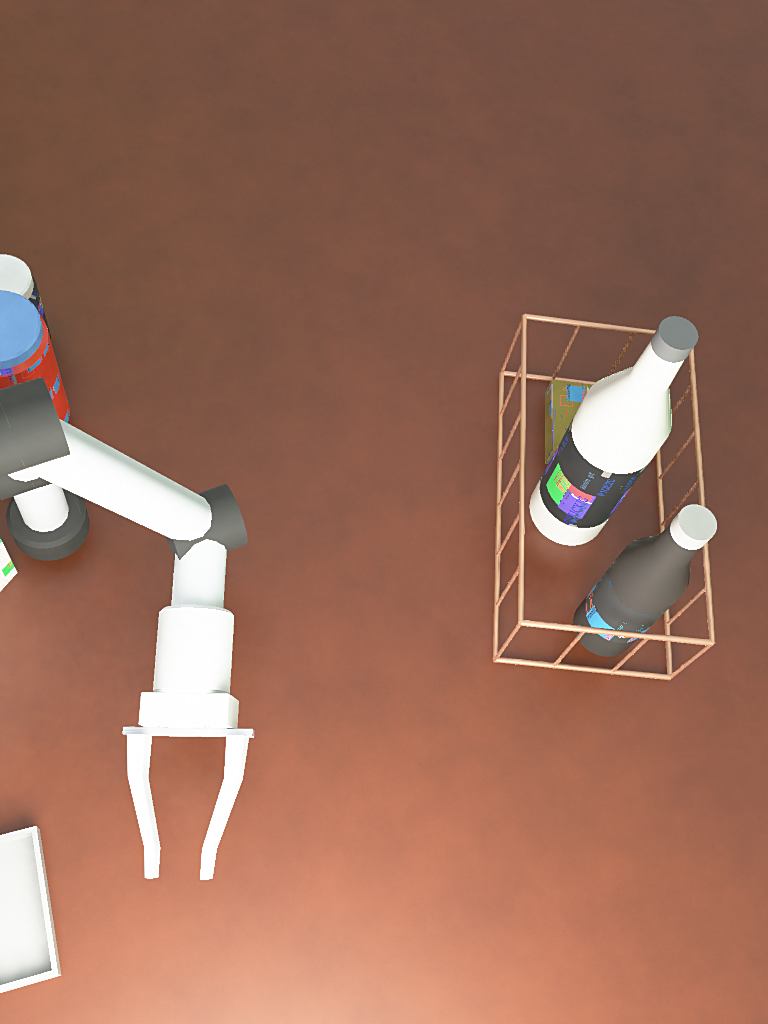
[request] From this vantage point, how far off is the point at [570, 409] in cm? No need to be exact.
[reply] Around 107 centimetres.
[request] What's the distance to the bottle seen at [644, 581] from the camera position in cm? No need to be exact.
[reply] The depth is 86 centimetres.
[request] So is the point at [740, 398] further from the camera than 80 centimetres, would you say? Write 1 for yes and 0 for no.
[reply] 1
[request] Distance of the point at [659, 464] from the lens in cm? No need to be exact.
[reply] Looks like 108 centimetres.
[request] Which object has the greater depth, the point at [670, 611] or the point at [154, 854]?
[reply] the point at [670, 611]
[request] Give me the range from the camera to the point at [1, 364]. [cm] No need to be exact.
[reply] I'd estimate 88 centimetres.
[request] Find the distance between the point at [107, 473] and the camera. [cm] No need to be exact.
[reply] That's 73 centimetres.
